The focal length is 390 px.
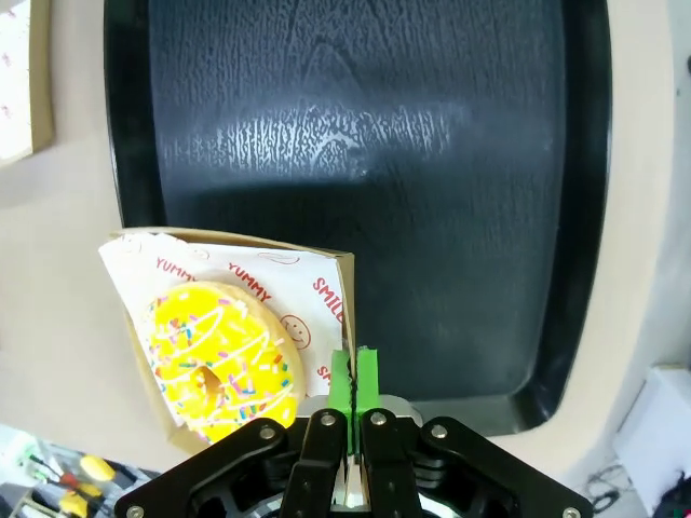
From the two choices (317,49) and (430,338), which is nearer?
(317,49)

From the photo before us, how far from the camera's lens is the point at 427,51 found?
0.19 m

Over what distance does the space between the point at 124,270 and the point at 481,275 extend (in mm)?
204

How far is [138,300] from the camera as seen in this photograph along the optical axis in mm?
175

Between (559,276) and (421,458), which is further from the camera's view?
(559,276)

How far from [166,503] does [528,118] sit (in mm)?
240

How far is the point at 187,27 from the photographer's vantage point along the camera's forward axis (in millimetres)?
189

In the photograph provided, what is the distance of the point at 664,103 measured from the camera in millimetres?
189

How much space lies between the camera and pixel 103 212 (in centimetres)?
24.1

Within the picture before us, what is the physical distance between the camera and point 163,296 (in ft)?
0.55

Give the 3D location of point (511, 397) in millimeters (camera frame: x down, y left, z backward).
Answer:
(100, -127, -272)

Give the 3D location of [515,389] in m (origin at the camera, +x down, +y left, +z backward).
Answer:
(0.093, -0.129, -0.271)

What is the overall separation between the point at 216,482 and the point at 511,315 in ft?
0.72

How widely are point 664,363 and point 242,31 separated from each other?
1869 mm

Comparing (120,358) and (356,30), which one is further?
(120,358)

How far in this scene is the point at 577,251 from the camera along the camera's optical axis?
0.705ft

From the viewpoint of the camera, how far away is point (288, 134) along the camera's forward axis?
0.21 m
